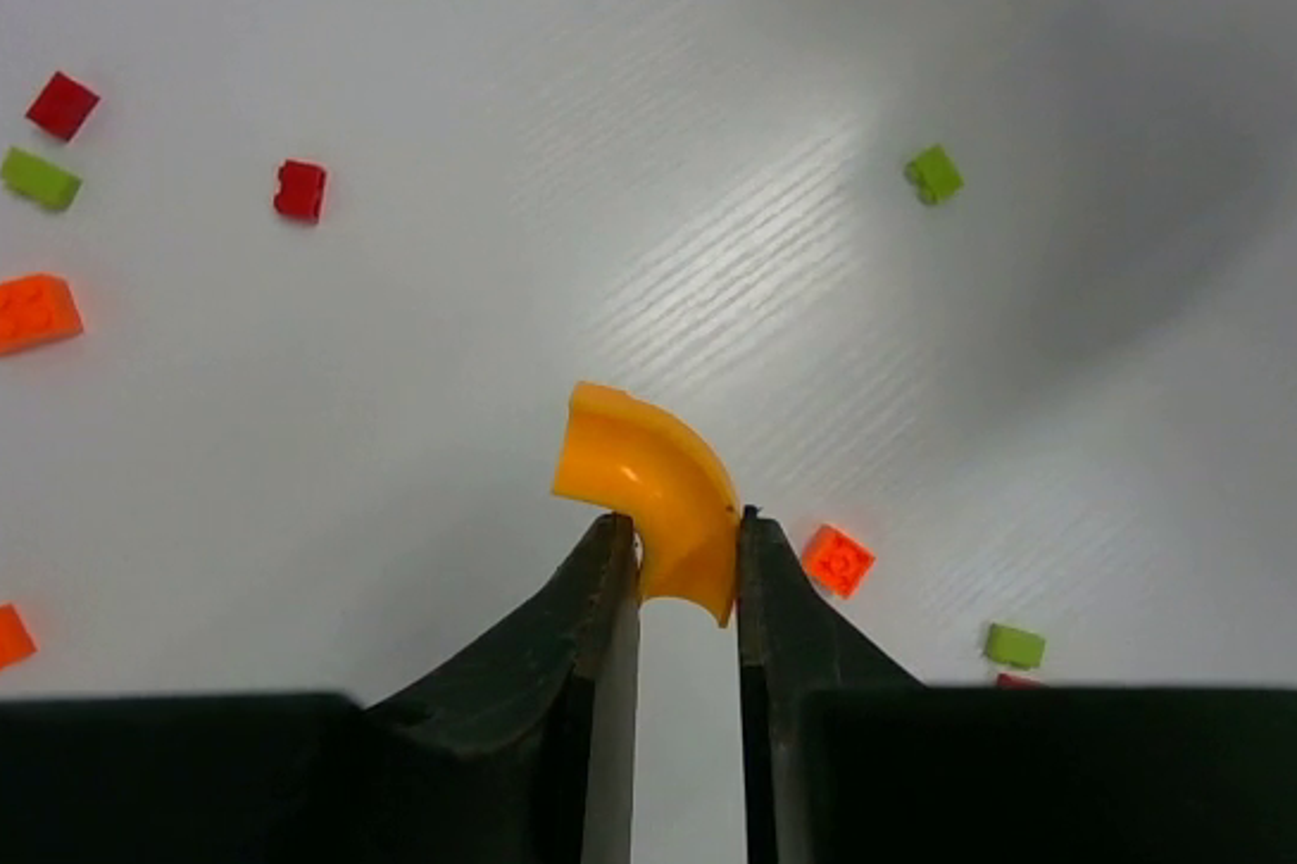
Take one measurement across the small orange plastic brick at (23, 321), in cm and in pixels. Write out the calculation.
Physical span ~ 1.8 cm
Edge pixels: (12, 282), (30, 346)
Span in the image = sqrt((30 - 12)**2 + (346 - 282)**2) = 66 px
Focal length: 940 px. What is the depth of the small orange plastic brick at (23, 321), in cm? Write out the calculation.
Distance = focal length * physical span / span in the image = 940 * 1.8 / 66 = 25.6 cm
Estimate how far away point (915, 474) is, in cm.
29.7
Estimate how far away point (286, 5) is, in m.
0.268
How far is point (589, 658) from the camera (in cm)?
8.9
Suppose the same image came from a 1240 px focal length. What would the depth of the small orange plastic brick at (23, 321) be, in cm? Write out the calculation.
Distance = focal length * physical span / span in the image = 1240 * 1.8 / 66 = 33.8 cm
